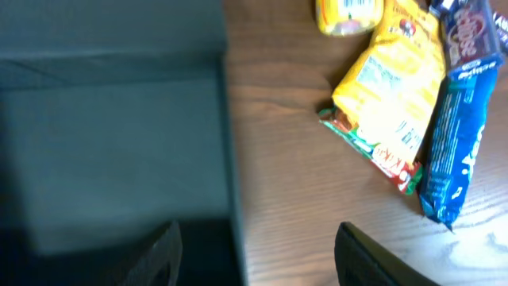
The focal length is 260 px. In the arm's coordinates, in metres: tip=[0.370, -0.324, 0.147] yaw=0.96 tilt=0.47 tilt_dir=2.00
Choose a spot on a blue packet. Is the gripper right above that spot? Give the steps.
Blue packet: pixel (459, 127)
Where the gripper would land: (213, 170)
Gap right in the picture ≈ 0.238 m
Gap up in the picture ≈ 0.044 m
Picture right, in the arm's axes = (cos(yaw), sin(yaw)) = (cos(0.96), sin(0.96)) = (0.574, 0.819)
Picture up, in the arm's axes = (-sin(yaw), cos(yaw)) = (-0.819, 0.574)
Move = gap right · picture right + gap up · picture up = 0.238 · (0.574, 0.819) + 0.044 · (-0.819, 0.574) = (0.101, 0.220) m
New position = tip + move = (0.370, -0.324) + (0.101, 0.220) = (0.471, -0.104) m
Distance to move = √(0.101² + 0.220²) = 0.242 m
Lined up (within 0.02 m)? 0.242 ≥ 0.02, so no
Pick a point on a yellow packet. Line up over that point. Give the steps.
Yellow packet: pixel (385, 94)
Where the gripper would land: (213, 170)
Gap right in the picture ≈ 0.149 m
Gap up in the picture ≈ 0.073 m
Picture right, in the arm's axes = (cos(yaw), sin(yaw)) = (cos(0.96), sin(0.96)) = (0.574, 0.819)
Picture up, in the arm's axes = (-sin(yaw), cos(yaw)) = (-0.819, 0.574)
Move = gap right · picture right + gap up · picture up = 0.149 · (0.574, 0.819) + 0.073 · (-0.819, 0.574) = (0.026, 0.164) m
New position = tip + move = (0.370, -0.324) + (0.026, 0.164) = (0.396, -0.160) m
Distance to move = √(0.026² + 0.164²) = 0.166 m
Lined up before moving (within 0.02 m)? 0.166 ≥ 0.02, so no
